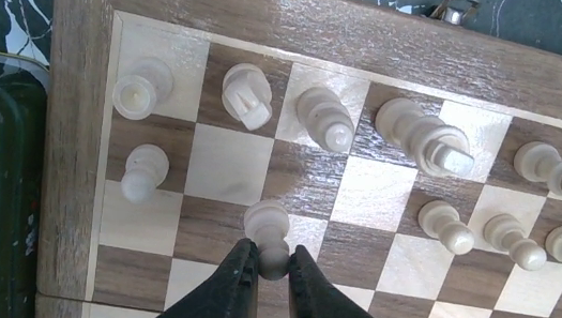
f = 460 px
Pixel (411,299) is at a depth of 0.211 m.
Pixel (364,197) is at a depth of 0.192 m.
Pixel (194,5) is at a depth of 0.164 m.
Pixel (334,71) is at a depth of 0.175 m.
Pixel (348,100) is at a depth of 0.179 m.
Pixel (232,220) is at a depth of 0.190 m.
